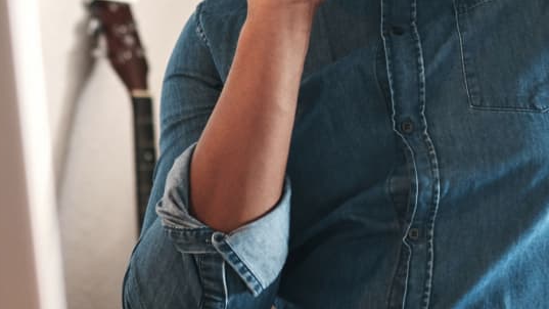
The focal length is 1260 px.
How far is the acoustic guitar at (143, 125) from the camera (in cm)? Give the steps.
Edges: (94, 0), (142, 222)
True size ≈ 38.6 cm
Size in the image = √((142 - 94)² + (222 - 0)²) = 227 px
Distance from the camera = focal length × true size / size in the image = 1260 × 38.6 / 227 = 214.3 cm
